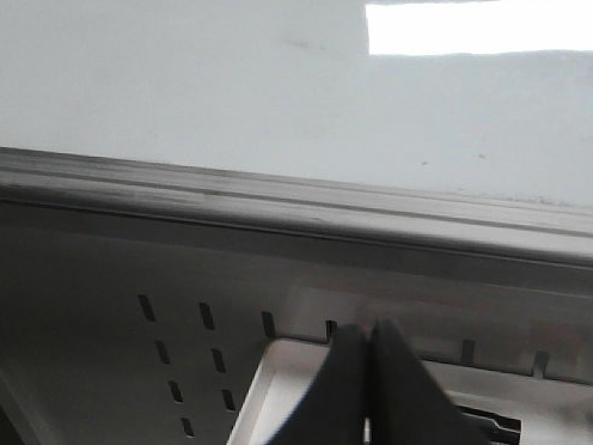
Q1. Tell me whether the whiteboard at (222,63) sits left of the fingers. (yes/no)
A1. yes

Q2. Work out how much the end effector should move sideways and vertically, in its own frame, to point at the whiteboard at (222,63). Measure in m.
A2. You'd move 0.063 meters left and 0.039 meters up.

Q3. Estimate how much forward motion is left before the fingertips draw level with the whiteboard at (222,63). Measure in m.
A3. Something like 0.167 meters.

